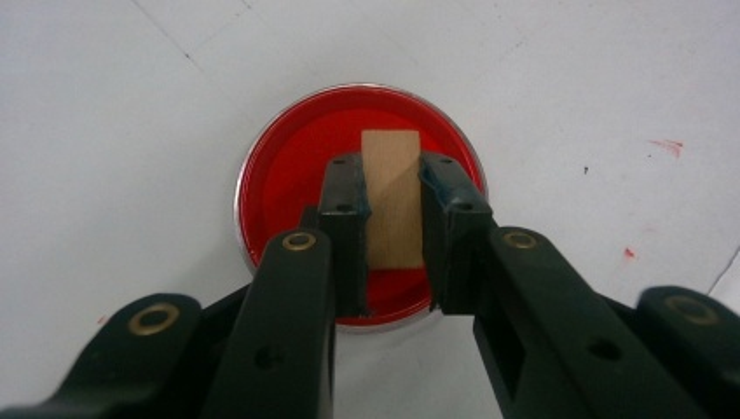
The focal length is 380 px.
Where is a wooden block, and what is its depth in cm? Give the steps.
Location: (391, 147)
Edges: (390, 131), (394, 267)
Size in pixels = sqrt((394 - 390)^2 + (267 - 131)^2) = 136 px
True size: about 3.7 cm
Distance = focal length * true size / size in pixels = 380 * 3.7 / 136 = 10.3 cm
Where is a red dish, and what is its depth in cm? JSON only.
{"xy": [316, 128], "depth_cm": 12.4}
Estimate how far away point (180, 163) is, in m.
0.135
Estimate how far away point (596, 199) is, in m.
0.134
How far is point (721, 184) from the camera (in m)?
0.135
